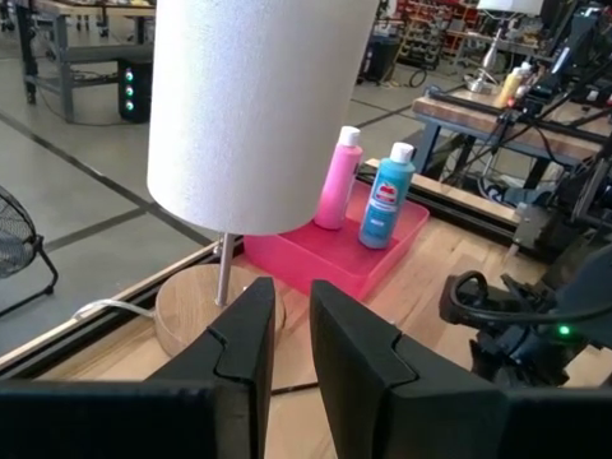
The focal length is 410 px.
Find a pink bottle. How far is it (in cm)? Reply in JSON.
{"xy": [328, 218], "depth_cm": 67.6}
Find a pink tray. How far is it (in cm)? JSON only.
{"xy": [302, 255], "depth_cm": 51.1}
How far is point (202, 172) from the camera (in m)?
0.295
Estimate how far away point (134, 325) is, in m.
0.450
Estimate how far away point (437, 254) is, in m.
0.666
